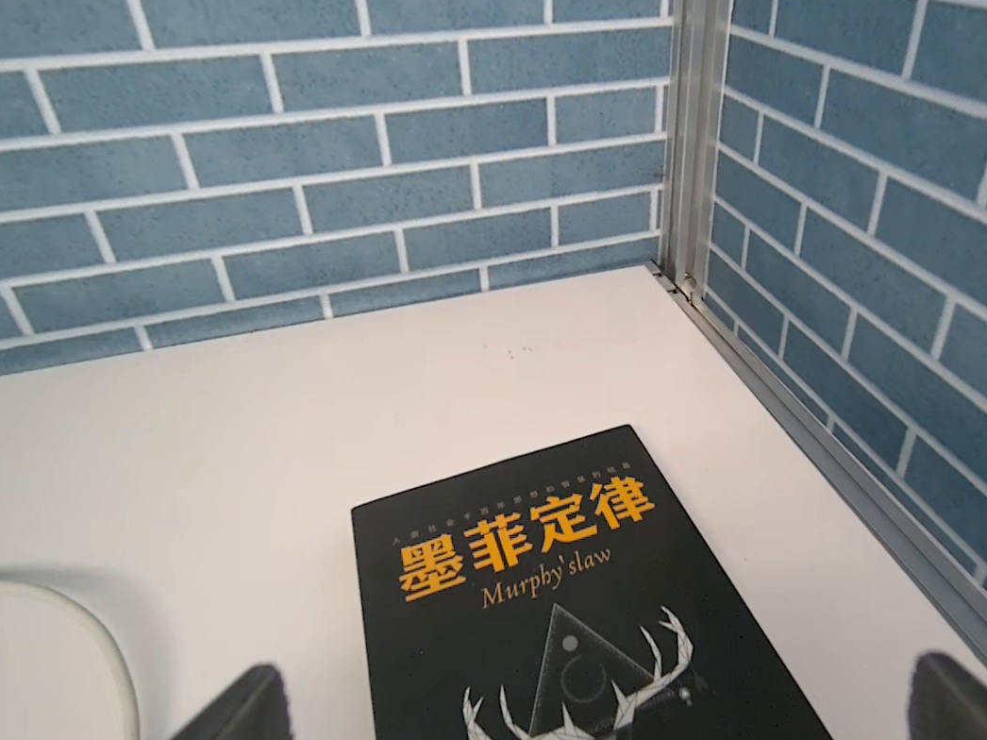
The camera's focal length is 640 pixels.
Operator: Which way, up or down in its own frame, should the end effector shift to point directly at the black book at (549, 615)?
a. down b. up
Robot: a.
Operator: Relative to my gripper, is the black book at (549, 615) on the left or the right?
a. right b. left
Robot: b.
